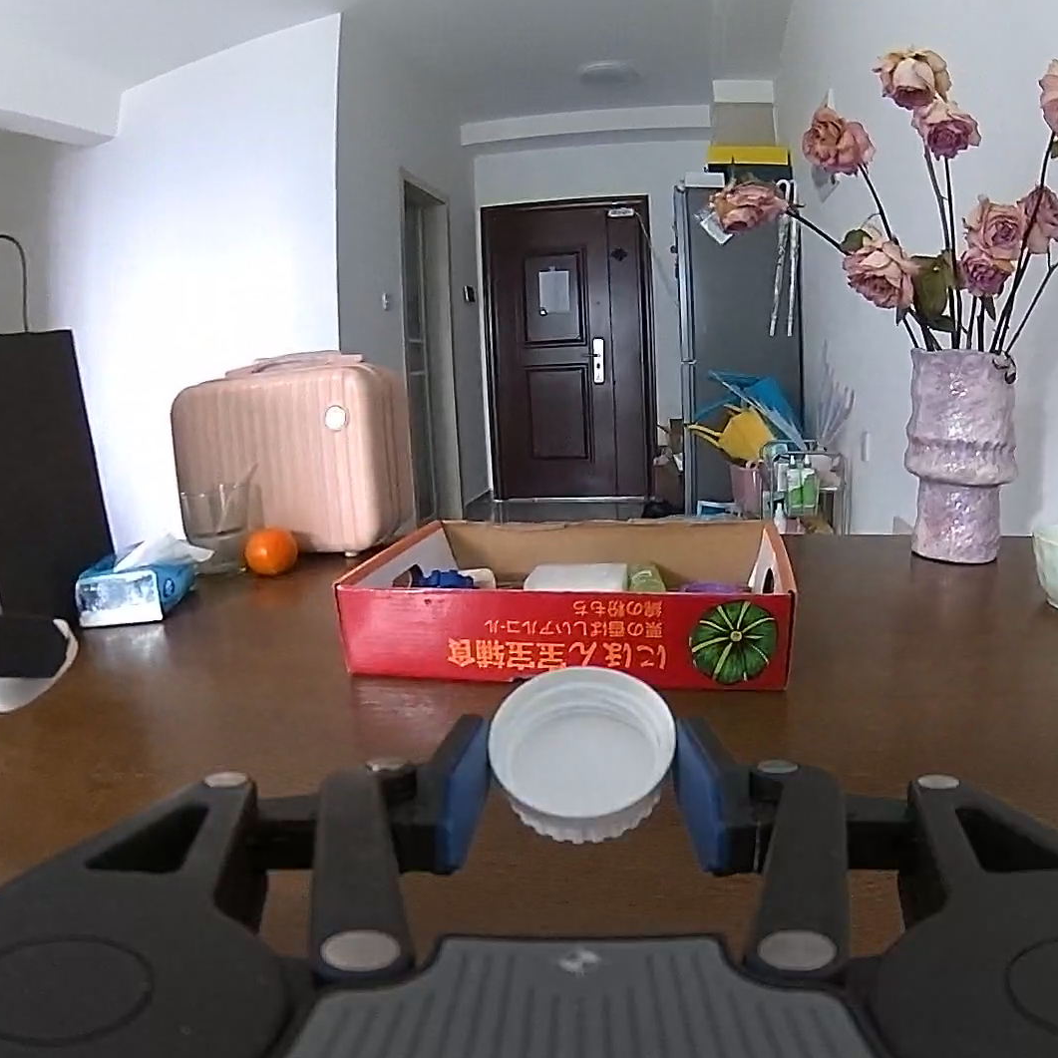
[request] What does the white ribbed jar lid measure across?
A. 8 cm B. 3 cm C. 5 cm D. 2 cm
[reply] B
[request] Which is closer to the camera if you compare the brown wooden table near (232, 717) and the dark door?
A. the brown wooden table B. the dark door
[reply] A
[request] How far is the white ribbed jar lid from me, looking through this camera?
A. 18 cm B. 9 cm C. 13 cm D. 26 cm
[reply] C
